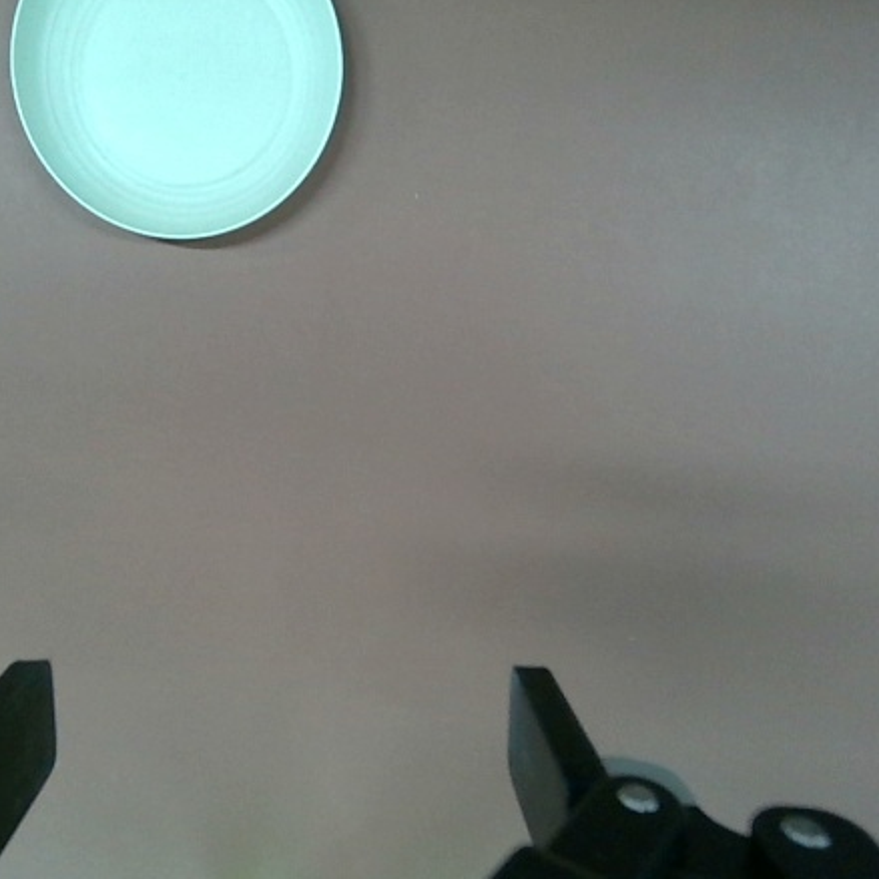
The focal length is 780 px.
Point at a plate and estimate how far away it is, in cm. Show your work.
Position in the image: (177, 57)
Edge pixels: (13, 77), (342, 77)
Apparent size = 342 - 13 = 329 px
True size ~ 22.7 cm
Depth = focal length * true size / apparent size = 780 * 22.7 / 329 = 53.8 cm
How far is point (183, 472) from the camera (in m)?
0.60
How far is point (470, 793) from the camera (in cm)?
63.6
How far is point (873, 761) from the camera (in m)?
0.61
